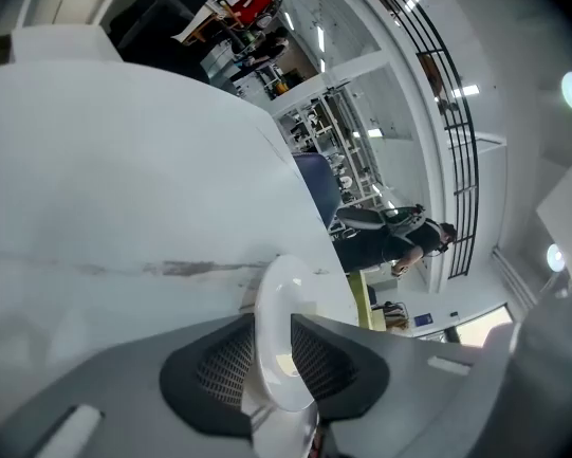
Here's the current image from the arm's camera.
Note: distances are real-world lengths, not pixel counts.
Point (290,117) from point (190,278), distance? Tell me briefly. Roughly 9.6 ft.
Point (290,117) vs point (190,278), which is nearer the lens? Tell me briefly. Point (190,278), it seems.
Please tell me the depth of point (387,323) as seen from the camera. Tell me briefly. 10.1 ft or so.
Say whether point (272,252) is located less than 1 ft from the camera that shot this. Yes
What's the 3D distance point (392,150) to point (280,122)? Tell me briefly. The distance is about 8.7 ft.
